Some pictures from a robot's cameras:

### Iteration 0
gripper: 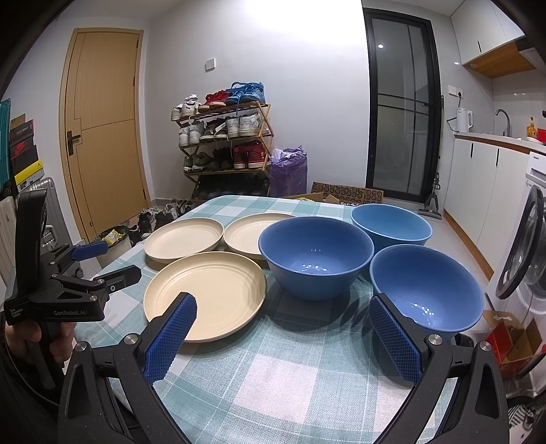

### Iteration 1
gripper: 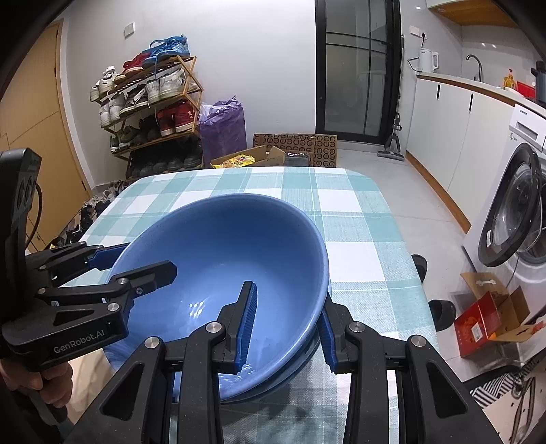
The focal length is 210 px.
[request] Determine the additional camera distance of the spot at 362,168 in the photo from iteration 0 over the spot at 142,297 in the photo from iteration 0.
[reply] 3 feet
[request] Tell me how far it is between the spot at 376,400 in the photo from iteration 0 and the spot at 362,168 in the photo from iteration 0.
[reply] 4 feet
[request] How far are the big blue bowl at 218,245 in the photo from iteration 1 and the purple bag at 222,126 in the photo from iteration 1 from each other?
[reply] 3 feet
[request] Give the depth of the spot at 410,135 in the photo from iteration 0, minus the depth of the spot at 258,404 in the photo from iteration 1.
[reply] 5 feet
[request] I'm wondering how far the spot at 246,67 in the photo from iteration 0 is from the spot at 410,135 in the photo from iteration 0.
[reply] 5 feet
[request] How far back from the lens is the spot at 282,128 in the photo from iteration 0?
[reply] 4 feet
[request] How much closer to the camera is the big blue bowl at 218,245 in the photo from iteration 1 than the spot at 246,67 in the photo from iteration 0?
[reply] 3 feet
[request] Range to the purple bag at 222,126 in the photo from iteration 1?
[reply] 3 feet
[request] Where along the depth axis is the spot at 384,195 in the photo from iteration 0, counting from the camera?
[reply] 6 feet
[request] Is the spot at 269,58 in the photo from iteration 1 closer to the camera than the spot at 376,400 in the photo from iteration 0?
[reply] Nope
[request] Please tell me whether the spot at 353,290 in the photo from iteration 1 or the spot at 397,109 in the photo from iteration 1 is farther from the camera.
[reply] The spot at 397,109 in the photo from iteration 1
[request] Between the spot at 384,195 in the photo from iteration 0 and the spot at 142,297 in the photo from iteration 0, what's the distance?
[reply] 7 feet
